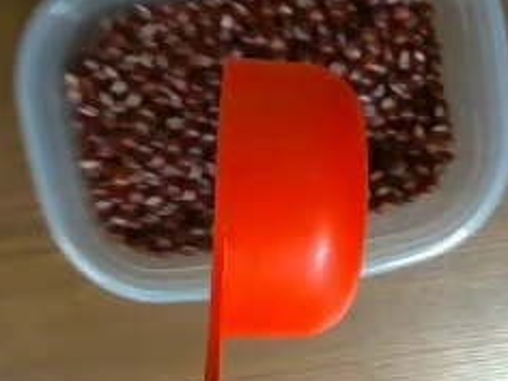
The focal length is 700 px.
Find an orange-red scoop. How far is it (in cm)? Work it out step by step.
Pixel: (291, 128)
Endpoints: (214, 240), (363, 247)
Apparent span = √((363 − 214)² + (247 − 240)²) = 149 px
Actual span ≈ 2.8 cm
Depth = focal length × actual span / apparent span = 700 × 2.8 / 149 = 13.2 cm
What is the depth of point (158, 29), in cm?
25.0
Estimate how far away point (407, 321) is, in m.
0.32
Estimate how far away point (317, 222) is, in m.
0.12
